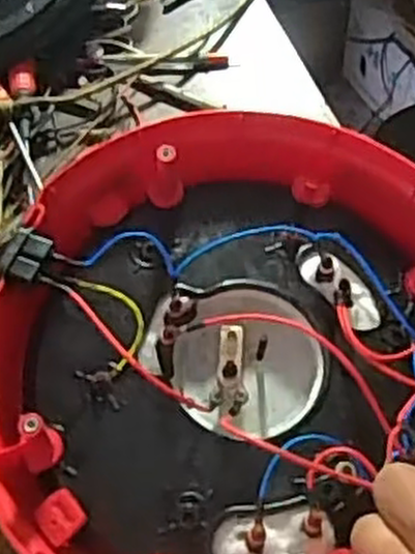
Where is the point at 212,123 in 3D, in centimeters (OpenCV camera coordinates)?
(0.3, -8.5, 45.0)

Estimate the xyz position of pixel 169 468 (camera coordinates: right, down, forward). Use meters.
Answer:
(-0.018, 0.089, 0.403)

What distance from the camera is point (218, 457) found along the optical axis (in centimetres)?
40.4

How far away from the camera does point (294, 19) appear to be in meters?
1.476

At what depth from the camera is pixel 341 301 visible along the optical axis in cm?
42.4

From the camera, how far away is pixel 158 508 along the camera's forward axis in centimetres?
39.5

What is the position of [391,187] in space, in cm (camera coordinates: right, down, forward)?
(10.2, -5.0, 45.3)

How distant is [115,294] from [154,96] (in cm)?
32.2

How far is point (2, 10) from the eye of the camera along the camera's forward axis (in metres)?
0.668

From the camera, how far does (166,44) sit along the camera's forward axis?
722mm

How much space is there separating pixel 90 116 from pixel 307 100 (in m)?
0.192

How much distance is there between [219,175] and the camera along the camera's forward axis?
46.8cm

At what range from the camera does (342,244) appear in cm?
43.5

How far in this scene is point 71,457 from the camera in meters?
0.403
